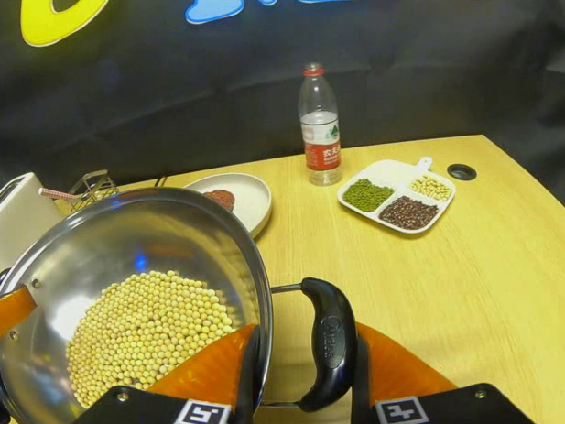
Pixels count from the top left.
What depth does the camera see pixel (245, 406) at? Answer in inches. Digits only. 2.9
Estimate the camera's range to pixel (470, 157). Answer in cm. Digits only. 48.0
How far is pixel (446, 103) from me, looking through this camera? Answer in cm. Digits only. 49.3
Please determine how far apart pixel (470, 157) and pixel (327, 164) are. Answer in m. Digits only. 0.294
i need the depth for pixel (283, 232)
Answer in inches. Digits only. 16.8
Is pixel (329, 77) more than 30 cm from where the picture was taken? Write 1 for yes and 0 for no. 1
